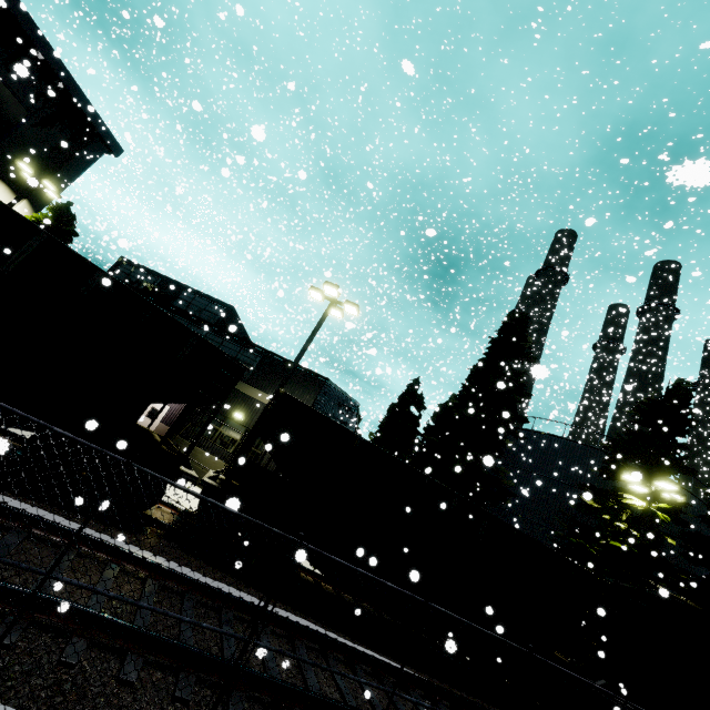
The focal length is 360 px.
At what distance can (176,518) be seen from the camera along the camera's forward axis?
1012 centimetres

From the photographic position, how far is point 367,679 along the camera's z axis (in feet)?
22.8

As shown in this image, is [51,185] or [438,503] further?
[51,185]

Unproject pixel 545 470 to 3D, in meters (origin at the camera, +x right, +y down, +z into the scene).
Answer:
(13.16, 8.02, 24.55)

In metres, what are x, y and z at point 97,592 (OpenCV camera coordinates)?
(-2.31, 2.13, 3.18)

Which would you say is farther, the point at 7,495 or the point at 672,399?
the point at 672,399

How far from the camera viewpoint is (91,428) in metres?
5.41

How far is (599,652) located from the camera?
289 inches

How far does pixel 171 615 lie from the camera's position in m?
3.43

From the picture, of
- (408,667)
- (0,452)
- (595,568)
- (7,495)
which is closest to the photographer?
(0,452)

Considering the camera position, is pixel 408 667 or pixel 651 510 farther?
pixel 651 510

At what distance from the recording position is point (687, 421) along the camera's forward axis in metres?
18.5

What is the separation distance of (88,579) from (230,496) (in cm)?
377

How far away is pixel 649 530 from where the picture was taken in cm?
1673

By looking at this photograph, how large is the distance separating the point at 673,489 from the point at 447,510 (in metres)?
12.6

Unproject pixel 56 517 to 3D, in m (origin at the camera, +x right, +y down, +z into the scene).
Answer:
(-5.71, 3.11, 6.79)

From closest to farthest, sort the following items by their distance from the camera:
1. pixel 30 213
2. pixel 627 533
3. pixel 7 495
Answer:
pixel 7 495
pixel 627 533
pixel 30 213

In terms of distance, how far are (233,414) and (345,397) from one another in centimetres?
890

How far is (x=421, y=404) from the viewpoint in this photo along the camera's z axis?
20047 mm

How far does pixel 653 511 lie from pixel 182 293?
30.9 meters

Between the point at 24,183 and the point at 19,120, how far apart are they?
3.36 metres

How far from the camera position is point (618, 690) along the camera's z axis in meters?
11.3

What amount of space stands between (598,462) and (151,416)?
28.7m
